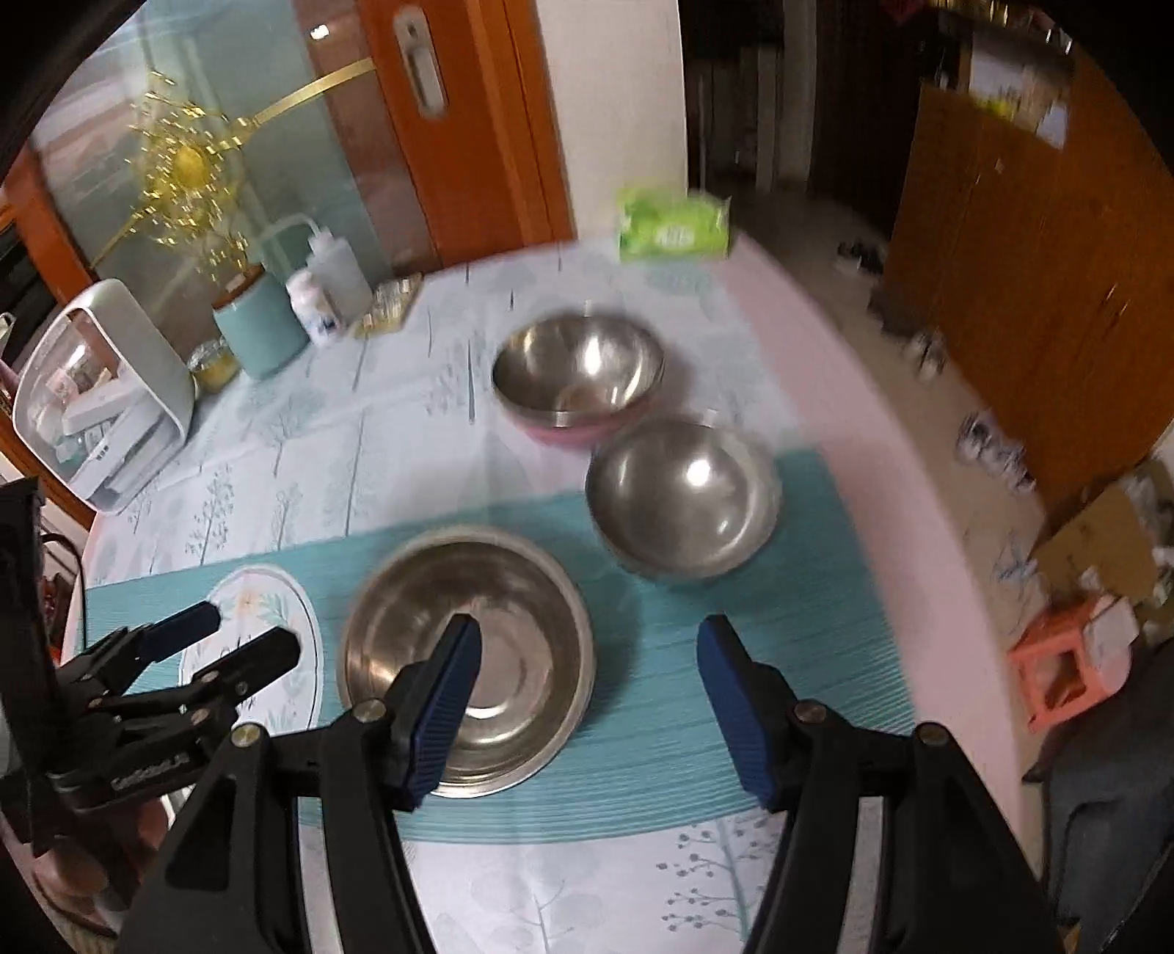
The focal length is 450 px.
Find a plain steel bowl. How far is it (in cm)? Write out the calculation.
Position in the image: (682, 498)
Edges: (586, 492), (780, 505)
Size in the image = sqrt((780 - 586)^2 + (505 - 492)^2) = 194 px
True size: about 11.0 cm
Distance from the camera = focal length * true size / size in the image = 450 * 11.0 / 194 = 25.5 cm
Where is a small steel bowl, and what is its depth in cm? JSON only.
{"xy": [572, 376], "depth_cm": 33.2}
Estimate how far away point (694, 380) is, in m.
0.364
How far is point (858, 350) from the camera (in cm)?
137.1
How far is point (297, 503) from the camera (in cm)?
35.3
